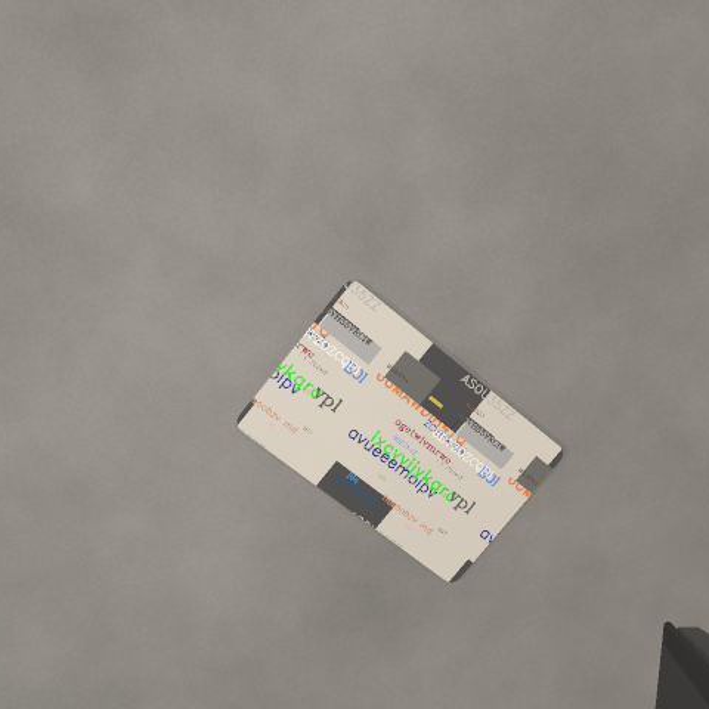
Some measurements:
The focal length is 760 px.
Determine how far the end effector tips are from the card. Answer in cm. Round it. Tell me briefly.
It measures 13 centimeters.
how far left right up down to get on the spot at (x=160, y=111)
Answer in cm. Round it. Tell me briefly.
3 centimeters left and 9 centimeters up in the gripper's frame.
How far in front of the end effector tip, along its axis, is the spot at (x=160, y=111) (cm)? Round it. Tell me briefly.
Roughly 12 centimeters ahead of the tips.
